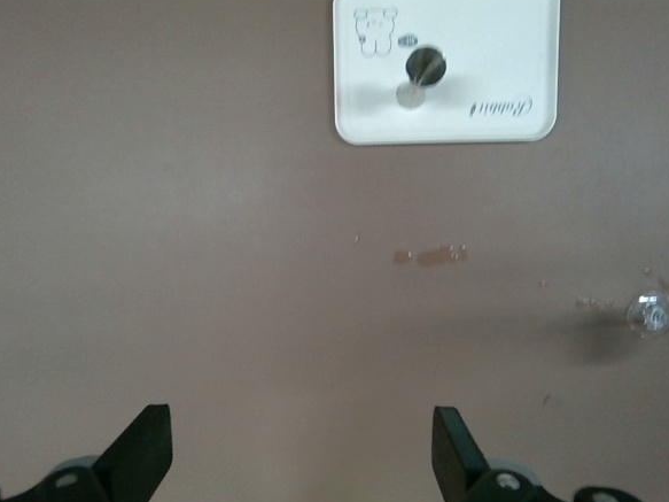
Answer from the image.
distance from camera to the point at (8,254) in millimeters?
around 659mm
Could you estimate how far the point at (177,433) is from the camera in millimeters?
around 676mm
So how far away from us is the point at (114,60) in this picture in millimeters?
around 637mm
How far away from the viewer does the point at (51,143) sit in millimeters?
around 646mm
Find the depth of the point at (90,318). Answer in millimeters.
around 664mm
